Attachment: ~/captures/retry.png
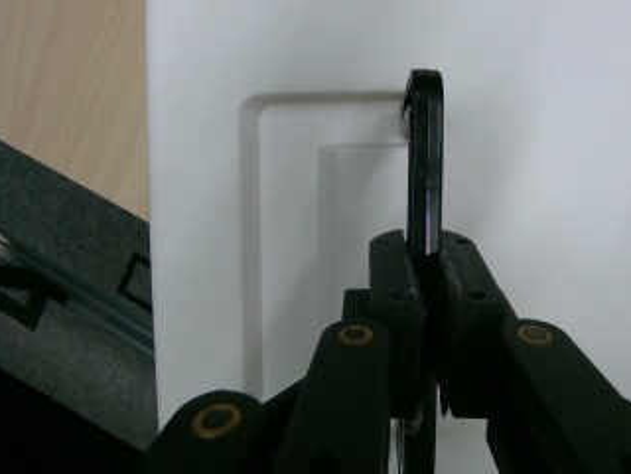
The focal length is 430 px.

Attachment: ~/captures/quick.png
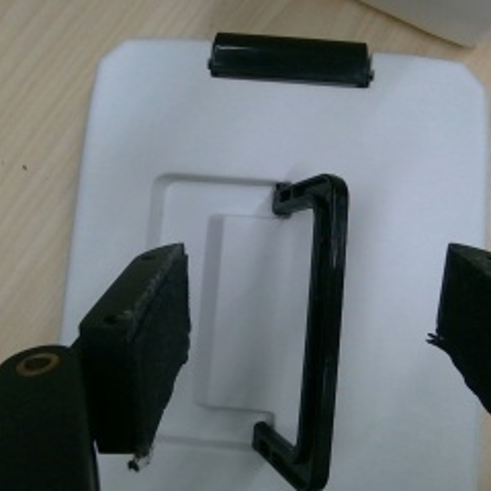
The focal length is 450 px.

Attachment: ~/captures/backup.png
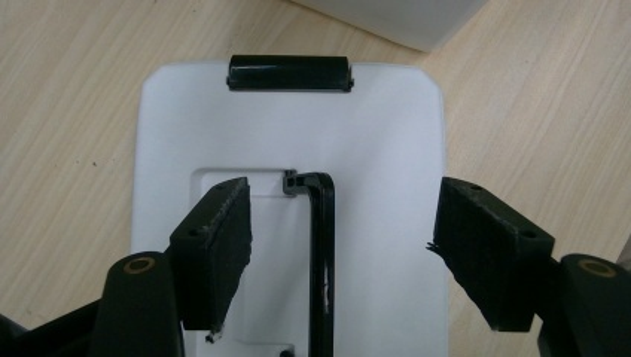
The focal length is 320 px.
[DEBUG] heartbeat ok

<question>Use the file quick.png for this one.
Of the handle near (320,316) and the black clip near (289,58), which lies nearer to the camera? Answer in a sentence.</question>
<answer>It looks like the handle is nearer.</answer>
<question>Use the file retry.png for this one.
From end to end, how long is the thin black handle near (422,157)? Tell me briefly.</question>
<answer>Approximately 4 cm.</answer>
